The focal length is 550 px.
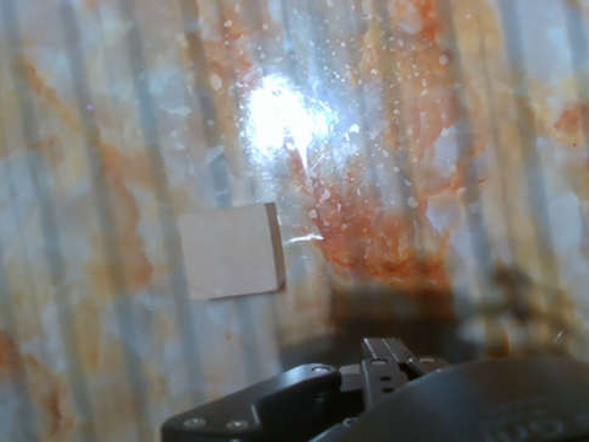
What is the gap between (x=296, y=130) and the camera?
0.412 meters

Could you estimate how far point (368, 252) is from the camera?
41.4cm

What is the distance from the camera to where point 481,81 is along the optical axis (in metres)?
0.405

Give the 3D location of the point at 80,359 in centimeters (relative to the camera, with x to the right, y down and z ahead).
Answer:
(-16.4, 10.6, 42.6)

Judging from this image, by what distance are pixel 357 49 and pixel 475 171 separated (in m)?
0.124

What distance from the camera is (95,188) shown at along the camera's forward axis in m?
0.420

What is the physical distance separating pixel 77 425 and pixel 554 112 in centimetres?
42.6

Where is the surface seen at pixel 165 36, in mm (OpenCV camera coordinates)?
(-96, -137, 413)

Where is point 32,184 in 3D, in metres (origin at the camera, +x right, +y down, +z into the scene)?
(-0.199, -0.027, 0.422)

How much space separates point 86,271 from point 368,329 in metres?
0.219

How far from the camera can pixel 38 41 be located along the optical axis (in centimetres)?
41.7

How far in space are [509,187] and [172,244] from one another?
9.99 inches

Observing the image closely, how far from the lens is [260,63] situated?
41.1 centimetres

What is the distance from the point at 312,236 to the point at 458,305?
0.392ft

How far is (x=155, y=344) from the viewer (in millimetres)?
423

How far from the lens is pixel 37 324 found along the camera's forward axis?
1.397ft

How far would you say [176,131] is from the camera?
416 millimetres

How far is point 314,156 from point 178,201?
0.355ft
